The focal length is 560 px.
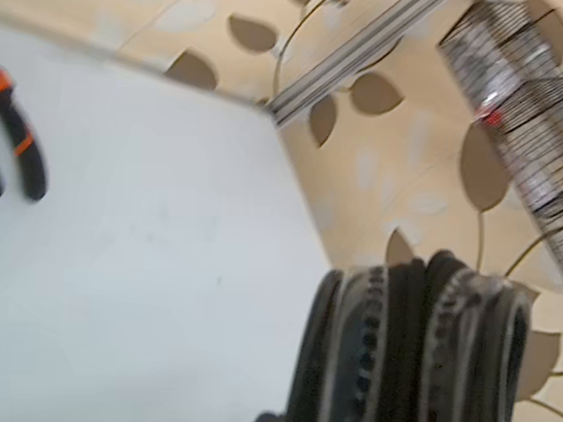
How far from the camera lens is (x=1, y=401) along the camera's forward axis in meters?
0.43

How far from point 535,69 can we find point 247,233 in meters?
0.43

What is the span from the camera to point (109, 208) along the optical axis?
0.57 metres

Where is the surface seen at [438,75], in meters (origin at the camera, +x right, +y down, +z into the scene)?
(0.246, -0.199, 0.823)

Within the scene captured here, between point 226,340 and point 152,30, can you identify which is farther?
point 152,30

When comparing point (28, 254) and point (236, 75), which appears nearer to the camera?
point (28, 254)

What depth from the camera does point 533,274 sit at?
2.386 feet

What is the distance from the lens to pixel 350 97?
3.001 ft

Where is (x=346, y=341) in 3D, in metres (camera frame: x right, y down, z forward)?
(0.010, 0.017, 0.081)

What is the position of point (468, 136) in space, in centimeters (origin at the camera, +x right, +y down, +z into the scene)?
(28.1, -10.4, 79.0)

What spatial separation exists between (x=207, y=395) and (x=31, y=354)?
0.541 feet

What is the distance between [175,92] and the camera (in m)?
0.74

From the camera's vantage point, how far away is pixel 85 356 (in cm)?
48.8

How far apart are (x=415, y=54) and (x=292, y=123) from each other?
0.25m

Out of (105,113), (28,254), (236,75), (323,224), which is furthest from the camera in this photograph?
(323,224)

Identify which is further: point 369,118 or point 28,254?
point 369,118

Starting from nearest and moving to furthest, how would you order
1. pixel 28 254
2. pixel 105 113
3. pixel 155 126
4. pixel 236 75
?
1. pixel 28 254
2. pixel 105 113
3. pixel 155 126
4. pixel 236 75

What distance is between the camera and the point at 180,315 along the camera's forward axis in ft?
1.90

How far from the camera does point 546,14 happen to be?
71.5 cm

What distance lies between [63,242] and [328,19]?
0.49m

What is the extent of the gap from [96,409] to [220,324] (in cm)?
16.1

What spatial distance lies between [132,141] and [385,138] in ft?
1.32

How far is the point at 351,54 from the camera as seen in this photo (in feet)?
2.90
